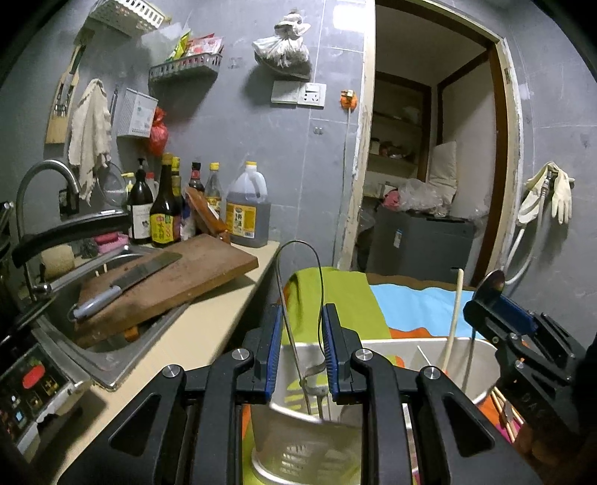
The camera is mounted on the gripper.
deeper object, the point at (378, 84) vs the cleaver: the point at (378, 84)
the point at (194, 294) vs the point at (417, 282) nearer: the point at (194, 294)
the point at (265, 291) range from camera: 80 cm
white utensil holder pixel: (482, 358)
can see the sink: 1
